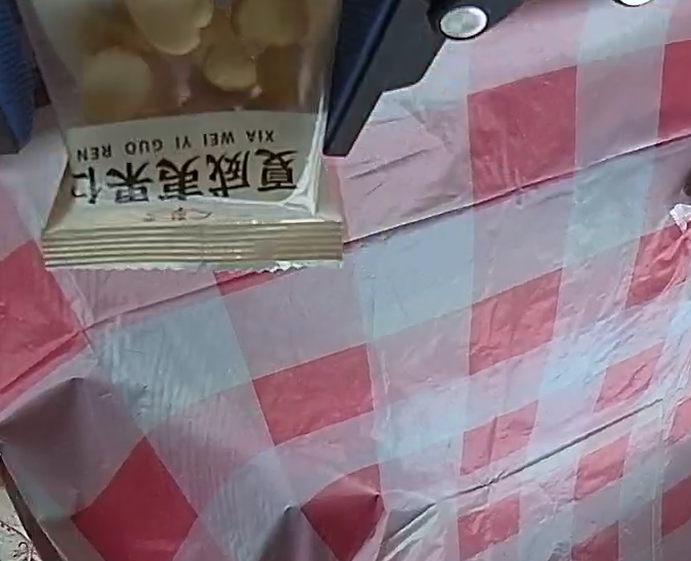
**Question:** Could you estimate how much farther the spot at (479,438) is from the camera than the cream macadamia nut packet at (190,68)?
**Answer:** 11 in

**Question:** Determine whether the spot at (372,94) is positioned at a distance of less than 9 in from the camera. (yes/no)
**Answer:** yes

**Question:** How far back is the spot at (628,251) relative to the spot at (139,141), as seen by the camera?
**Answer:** 9 in

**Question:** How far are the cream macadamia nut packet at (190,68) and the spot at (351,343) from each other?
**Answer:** 8 in

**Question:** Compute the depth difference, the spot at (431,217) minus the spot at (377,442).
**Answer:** -4 in

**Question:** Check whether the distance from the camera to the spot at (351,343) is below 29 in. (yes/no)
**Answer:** yes

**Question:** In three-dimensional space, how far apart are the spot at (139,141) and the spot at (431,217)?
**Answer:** 7 in

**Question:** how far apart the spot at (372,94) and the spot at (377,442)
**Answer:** 11 in

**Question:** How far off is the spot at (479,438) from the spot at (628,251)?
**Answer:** 6 in

